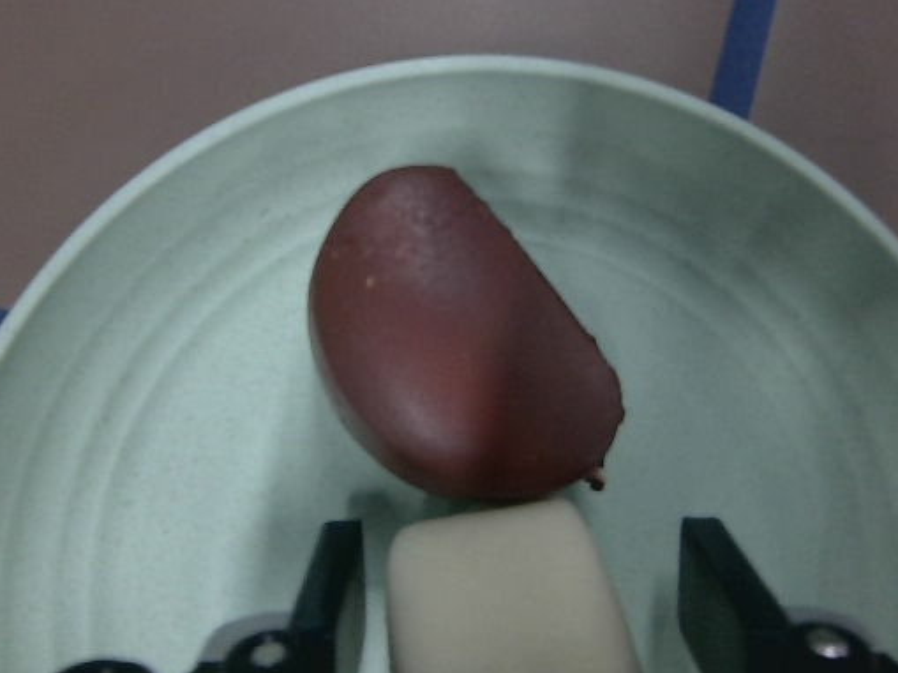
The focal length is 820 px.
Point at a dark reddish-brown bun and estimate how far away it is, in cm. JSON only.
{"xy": [452, 345], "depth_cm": 13.1}
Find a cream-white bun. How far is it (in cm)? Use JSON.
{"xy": [498, 601], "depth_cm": 11.8}
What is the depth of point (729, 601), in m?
0.123
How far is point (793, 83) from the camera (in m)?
0.190
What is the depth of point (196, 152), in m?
0.152
